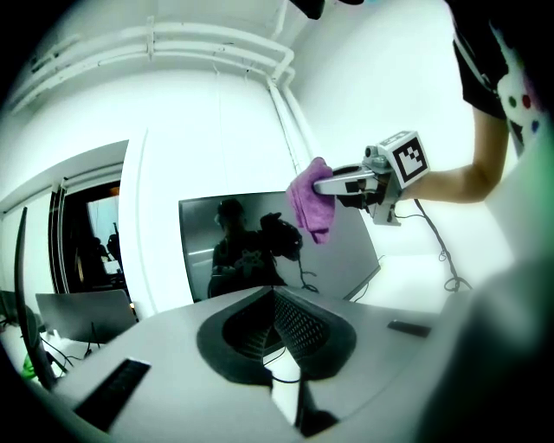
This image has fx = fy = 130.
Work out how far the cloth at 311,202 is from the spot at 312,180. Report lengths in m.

Approximately 0.039 m.

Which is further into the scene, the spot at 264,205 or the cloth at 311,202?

The spot at 264,205.

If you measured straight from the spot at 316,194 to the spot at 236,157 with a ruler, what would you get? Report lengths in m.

Approximately 0.705 m.

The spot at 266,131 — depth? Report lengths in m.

Approximately 0.919 m.

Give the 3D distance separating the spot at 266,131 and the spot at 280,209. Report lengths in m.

Approximately 0.902 m.

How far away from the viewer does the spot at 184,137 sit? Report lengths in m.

Approximately 0.616 m.

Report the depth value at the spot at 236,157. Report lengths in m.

Approximately 0.753 m.

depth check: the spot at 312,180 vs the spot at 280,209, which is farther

The spot at 280,209.

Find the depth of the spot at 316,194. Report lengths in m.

Approximately 0.230 m.

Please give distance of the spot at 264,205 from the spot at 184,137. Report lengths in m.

Approximately 0.761 m.

